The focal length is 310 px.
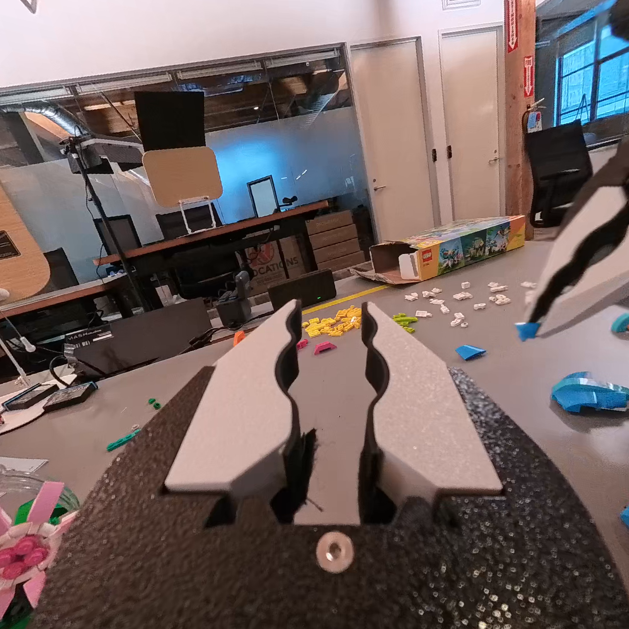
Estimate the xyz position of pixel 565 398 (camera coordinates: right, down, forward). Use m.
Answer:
(0.177, 0.060, 0.205)

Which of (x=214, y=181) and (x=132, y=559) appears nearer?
(x=132, y=559)

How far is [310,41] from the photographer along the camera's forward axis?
3.587 metres

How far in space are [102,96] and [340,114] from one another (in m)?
2.475

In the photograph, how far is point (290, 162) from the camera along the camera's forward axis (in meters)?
3.873

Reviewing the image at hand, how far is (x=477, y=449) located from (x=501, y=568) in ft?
0.084

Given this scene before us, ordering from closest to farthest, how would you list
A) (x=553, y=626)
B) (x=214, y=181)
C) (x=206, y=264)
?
1. (x=553, y=626)
2. (x=214, y=181)
3. (x=206, y=264)

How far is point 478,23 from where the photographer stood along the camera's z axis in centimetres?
399.1

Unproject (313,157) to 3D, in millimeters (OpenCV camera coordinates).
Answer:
(15, -1857, 3925)

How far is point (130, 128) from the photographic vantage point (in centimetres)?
361.5

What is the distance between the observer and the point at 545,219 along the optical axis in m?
2.181

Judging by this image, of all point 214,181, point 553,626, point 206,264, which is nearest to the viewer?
point 553,626

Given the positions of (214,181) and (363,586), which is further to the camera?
(214,181)

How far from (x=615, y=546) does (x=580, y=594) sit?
141 mm

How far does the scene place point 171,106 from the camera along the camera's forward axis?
140.5 cm

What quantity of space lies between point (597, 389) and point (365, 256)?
168.99 inches

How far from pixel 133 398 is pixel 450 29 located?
5.301 meters

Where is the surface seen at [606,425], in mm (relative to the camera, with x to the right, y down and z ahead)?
(190, 73, 186)

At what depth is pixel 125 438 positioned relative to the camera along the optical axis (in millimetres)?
318

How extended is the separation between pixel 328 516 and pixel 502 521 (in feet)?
0.508

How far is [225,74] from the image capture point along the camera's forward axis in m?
3.535

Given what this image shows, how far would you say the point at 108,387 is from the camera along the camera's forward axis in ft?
1.564
